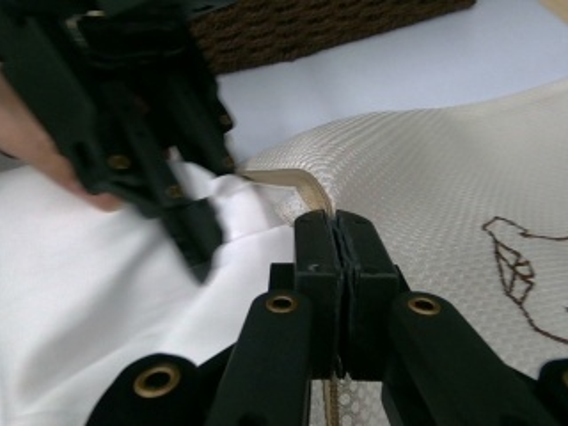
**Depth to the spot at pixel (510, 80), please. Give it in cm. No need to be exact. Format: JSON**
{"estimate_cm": 31}

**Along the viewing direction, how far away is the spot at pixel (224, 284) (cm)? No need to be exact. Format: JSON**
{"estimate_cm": 16}

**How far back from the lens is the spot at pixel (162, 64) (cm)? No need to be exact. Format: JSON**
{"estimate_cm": 17}

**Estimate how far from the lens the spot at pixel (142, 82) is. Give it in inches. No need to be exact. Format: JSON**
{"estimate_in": 7}

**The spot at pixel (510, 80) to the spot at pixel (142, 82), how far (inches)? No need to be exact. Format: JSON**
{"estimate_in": 11}

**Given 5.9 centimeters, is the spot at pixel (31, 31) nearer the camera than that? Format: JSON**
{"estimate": false}

